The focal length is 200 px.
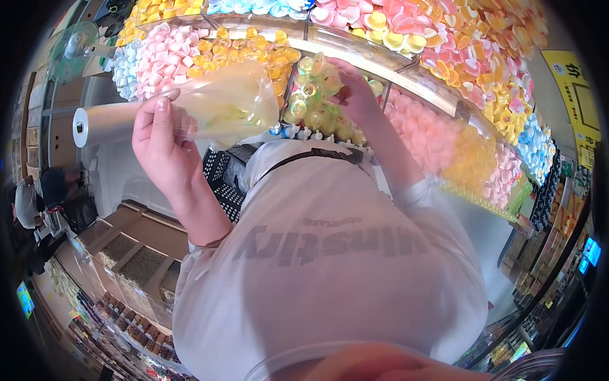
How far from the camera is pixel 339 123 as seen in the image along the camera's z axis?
1.944 feet

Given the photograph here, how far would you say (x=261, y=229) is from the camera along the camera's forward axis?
24.5cm

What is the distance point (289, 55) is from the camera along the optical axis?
1.576 ft

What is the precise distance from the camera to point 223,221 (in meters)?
0.33

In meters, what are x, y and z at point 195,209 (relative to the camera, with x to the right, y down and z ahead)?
(-0.152, 0.025, 0.245)

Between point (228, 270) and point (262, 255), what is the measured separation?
4.8cm

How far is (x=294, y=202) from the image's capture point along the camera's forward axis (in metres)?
0.28

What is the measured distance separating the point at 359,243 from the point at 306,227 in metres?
0.07

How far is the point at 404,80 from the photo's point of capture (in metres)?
0.53

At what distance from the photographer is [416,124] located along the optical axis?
0.52 meters

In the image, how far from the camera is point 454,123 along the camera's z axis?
20.92 inches

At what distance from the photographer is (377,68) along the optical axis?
0.52m

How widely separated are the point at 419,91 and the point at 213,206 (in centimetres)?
68.9

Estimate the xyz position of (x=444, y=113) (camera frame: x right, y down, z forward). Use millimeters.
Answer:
(523, -290, 566)

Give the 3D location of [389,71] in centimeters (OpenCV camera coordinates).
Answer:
(27.6, -39.0, 52.2)

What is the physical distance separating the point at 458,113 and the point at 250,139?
3.953ft

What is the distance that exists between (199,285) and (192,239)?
0.12m
